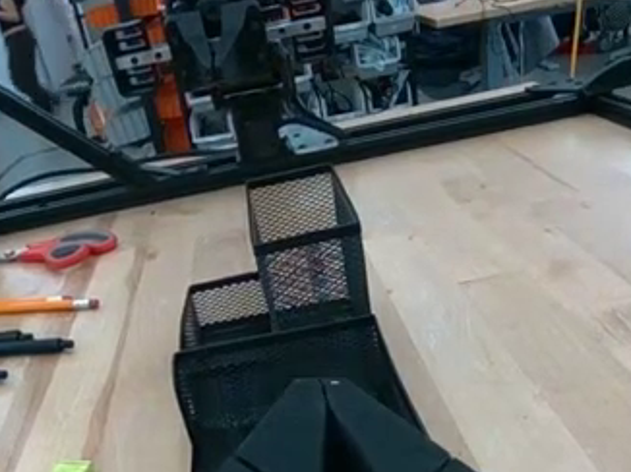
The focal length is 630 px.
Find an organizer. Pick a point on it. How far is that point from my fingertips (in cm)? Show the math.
Where the fingertips would meet: at (316, 403), depth ≈ 10.9 cm
Organizer: at (302, 215), depth ≈ 34.2 cm
Forward = object depth - fingertip depth = 34.2 - 10.9 = 23.3 cm
Right of the fingertips ≈ 1.5 cm
Down from the fingertips ≈ -6.3 cm
Distance = sqrt(forward^2 + right^2 + down^2) = sqrt(23.3^2 + 1.5^2 + (-6.3)^2) = 24.2 cm
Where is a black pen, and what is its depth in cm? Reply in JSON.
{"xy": [53, 345], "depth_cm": 44.3}
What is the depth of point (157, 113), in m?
2.42
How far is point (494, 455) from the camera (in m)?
0.28
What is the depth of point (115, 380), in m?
0.40
